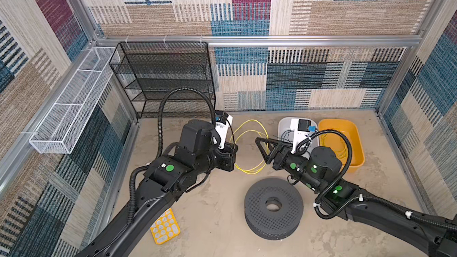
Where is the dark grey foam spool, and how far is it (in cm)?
(273, 225), 81.9 cm
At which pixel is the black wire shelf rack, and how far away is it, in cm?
(145, 73), 110.1 cm
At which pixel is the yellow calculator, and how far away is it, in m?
(166, 227), 0.867 m
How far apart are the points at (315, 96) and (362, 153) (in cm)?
36.6
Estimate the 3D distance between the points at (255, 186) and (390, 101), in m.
0.79
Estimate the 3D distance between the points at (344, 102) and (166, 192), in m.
1.04
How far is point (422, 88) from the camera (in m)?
1.00
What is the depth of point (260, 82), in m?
1.16
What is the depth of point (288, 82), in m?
1.16
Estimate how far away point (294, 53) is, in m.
1.06
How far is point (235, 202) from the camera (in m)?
0.93
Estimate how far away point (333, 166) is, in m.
0.56
